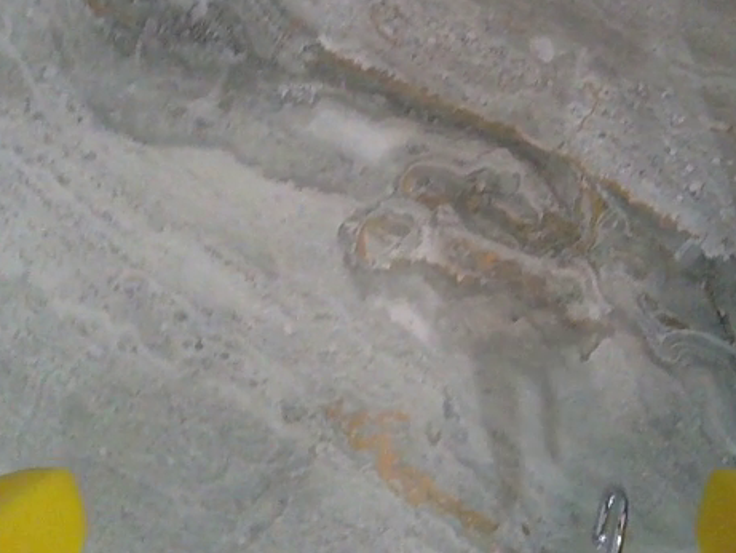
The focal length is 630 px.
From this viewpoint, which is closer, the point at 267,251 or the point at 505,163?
the point at 267,251

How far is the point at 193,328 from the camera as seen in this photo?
0.189 m

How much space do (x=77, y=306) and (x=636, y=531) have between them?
0.671 feet

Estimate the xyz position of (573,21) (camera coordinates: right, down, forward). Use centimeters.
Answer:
(7.9, -9.8, 23.9)

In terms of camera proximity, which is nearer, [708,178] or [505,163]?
[505,163]

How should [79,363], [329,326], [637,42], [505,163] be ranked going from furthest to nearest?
[637,42] → [505,163] → [329,326] → [79,363]

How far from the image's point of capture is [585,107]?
9.31 inches

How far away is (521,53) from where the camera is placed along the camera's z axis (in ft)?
0.757

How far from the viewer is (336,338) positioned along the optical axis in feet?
0.659

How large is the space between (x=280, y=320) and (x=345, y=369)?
0.086 feet

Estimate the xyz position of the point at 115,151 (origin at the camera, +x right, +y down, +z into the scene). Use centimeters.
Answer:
(-7.6, -3.8, 18.7)

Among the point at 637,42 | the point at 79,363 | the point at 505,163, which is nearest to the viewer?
the point at 79,363

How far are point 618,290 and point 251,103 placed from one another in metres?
0.148

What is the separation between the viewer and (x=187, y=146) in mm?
193

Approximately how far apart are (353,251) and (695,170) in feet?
0.481

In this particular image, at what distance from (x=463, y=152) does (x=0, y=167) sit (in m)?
0.146

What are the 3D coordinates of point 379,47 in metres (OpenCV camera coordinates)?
(0.004, -0.079, 0.214)

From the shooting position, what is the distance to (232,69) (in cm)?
19.9

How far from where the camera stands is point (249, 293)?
19.4cm

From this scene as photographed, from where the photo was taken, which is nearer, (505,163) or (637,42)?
(505,163)

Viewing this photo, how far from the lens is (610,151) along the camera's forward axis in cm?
23.8

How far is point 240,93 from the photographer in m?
0.199

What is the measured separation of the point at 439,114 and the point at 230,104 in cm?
7.2
